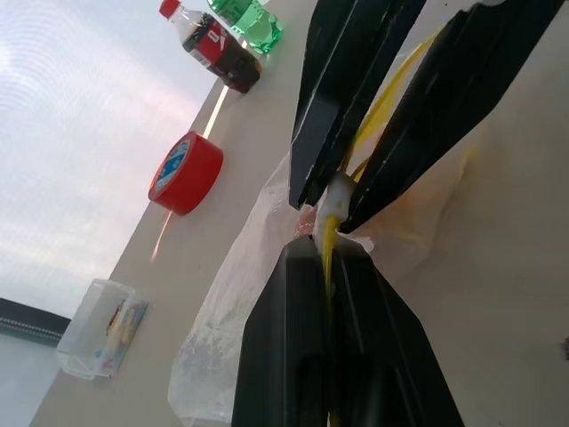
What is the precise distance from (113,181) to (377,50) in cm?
80.0

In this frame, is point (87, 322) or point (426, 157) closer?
point (426, 157)

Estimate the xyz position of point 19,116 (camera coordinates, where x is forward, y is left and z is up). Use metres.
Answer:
(0.660, 0.508, 0.193)

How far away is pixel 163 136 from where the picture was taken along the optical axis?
0.81 metres

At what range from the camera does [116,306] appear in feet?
1.47

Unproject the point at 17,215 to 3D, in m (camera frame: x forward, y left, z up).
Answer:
(0.675, 0.521, 0.004)

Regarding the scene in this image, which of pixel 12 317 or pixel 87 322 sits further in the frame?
pixel 12 317

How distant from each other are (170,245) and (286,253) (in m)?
0.40

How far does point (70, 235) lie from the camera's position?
724mm

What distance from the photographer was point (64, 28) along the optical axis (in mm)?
687

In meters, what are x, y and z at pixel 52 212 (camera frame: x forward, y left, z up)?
(0.705, 0.471, 0.011)

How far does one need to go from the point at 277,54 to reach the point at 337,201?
1.544ft

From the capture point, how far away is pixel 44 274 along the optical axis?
70.4 cm

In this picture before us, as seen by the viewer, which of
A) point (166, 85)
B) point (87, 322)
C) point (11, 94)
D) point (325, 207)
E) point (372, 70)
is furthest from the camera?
point (166, 85)

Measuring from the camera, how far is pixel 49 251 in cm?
70.6

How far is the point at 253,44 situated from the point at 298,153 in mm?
509

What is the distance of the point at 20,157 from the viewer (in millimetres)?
668

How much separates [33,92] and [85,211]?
249 millimetres

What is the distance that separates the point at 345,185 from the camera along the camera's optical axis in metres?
0.09

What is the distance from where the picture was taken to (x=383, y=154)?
7.6 centimetres

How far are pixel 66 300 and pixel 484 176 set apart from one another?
810 millimetres

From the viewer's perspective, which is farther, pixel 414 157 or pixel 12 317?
pixel 12 317

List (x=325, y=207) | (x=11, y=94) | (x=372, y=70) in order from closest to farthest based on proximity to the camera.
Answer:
1. (x=372, y=70)
2. (x=325, y=207)
3. (x=11, y=94)
